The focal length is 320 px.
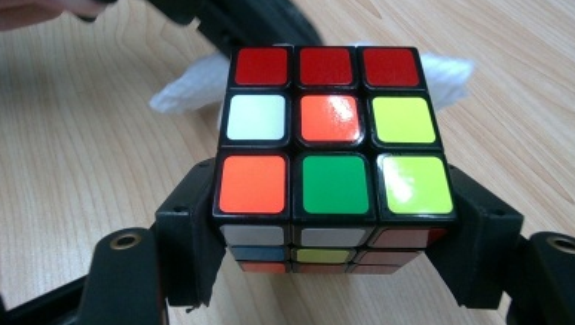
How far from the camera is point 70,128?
6.89 inches

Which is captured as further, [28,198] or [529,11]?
[529,11]

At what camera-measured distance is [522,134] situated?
19.7 cm

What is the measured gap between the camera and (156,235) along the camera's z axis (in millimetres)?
65

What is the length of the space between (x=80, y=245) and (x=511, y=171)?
0.737ft

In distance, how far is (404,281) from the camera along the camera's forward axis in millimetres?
144

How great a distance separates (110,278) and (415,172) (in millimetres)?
60

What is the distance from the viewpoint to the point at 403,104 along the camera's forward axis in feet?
0.244

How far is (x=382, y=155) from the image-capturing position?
0.068 meters

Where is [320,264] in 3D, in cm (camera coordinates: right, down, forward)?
(0.9, 2.9, 9.0)

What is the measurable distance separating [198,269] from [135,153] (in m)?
0.123

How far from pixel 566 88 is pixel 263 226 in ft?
0.869

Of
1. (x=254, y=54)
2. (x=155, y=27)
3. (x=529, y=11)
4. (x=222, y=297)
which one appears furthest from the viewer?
(x=529, y=11)

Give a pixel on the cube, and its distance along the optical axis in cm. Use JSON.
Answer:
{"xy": [330, 147], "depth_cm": 6.9}

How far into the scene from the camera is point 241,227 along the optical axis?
0.064 m

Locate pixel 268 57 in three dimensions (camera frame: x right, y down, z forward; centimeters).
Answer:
(-0.5, -2.7, 8.2)

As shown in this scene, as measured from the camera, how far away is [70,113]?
0.180m

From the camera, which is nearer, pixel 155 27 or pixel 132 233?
pixel 132 233
